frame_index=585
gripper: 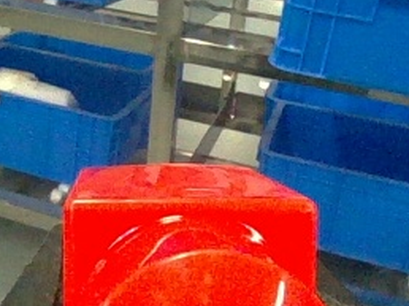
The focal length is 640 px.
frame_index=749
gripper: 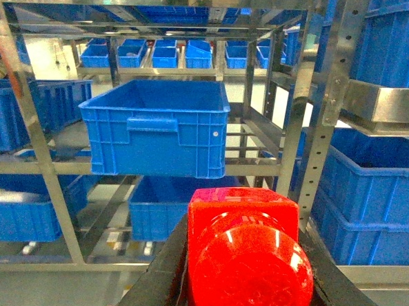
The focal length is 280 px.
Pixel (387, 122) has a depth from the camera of 59.3 cm.
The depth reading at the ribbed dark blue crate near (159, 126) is 57.7 cm.
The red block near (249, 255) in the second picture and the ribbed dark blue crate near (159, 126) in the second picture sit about 53.1 cm from each other.
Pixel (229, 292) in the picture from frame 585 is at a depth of 6.6 cm.
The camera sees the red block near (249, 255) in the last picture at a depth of 6.2 cm.
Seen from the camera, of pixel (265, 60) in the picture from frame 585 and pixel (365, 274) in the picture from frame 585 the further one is pixel (365, 274) in the picture from frame 585.
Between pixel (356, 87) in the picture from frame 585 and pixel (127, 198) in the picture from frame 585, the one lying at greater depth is pixel (356, 87) in the picture from frame 585.
